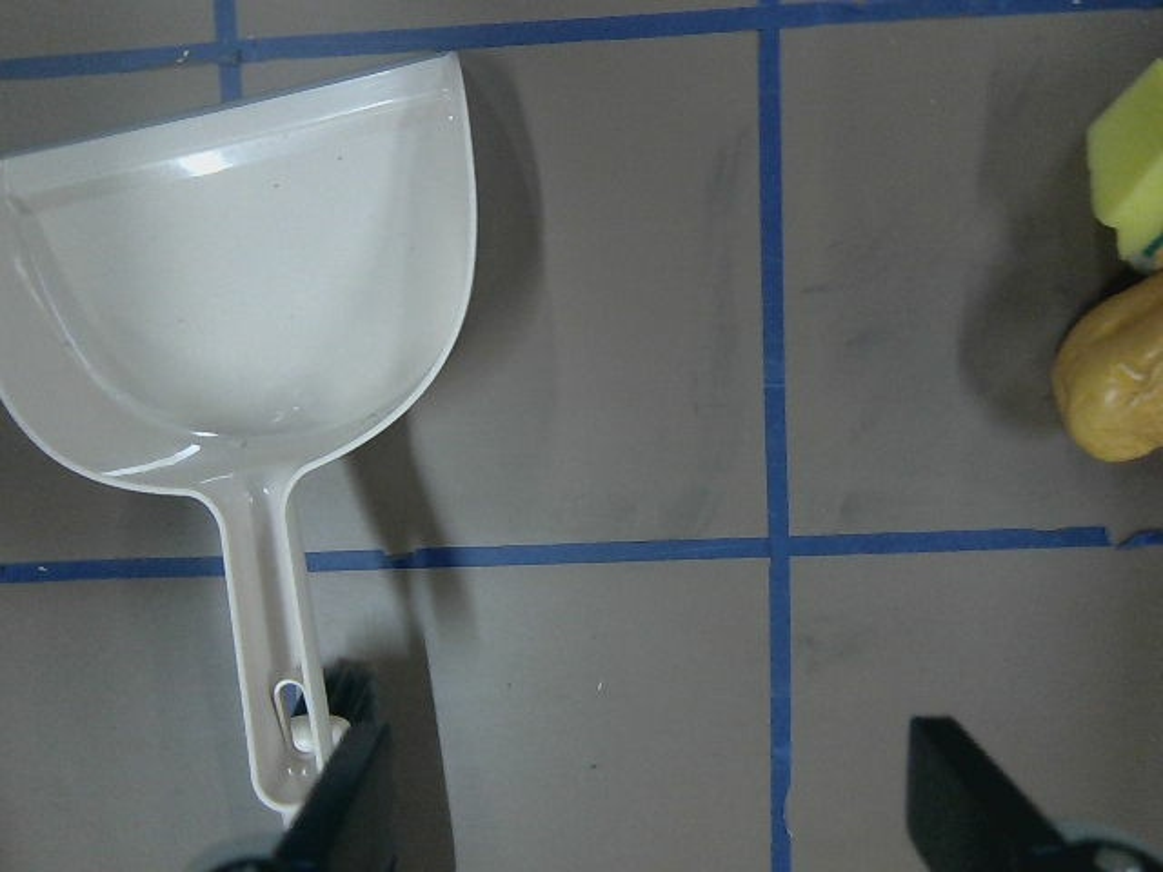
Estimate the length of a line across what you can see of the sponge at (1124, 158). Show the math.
True size: about 7.4 cm
Edge pixels: (1124, 91), (1124, 260)
Apparent size = 260 - 91 = 169 px
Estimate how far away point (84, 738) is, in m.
0.431
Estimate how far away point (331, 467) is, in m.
0.408
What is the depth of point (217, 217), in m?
0.390
